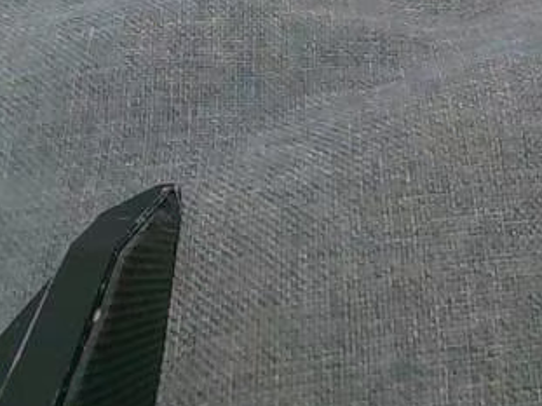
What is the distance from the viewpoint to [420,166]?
0.356 ft

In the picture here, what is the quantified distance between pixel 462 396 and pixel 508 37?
0.226 feet

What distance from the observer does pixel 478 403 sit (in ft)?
0.298

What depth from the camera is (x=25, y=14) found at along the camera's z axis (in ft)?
0.460

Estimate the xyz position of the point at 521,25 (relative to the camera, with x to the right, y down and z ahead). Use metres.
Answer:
(0.048, -0.034, 0.129)

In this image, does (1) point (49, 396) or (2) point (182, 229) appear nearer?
(1) point (49, 396)

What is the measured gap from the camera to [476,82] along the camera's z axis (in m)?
0.118

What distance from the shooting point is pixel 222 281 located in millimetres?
103

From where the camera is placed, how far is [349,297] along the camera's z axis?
0.098 metres

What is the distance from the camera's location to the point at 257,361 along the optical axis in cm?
9.7

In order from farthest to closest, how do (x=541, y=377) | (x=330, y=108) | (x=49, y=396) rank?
(x=330, y=108) > (x=541, y=377) > (x=49, y=396)

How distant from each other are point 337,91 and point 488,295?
46 mm

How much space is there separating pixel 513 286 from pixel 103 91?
7.5cm

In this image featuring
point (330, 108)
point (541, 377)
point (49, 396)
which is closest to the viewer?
point (49, 396)

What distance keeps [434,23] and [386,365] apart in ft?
0.237

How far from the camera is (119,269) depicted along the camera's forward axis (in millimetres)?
84

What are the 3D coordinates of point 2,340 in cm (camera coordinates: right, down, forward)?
(-2.8, 1.4, 7.8)

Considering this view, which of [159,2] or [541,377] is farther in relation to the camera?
[159,2]

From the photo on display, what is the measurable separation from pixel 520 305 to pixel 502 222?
0.013 metres

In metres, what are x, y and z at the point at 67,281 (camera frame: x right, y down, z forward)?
(-0.023, 0.009, 0.083)

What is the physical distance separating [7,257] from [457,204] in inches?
2.65

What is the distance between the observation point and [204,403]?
96 millimetres
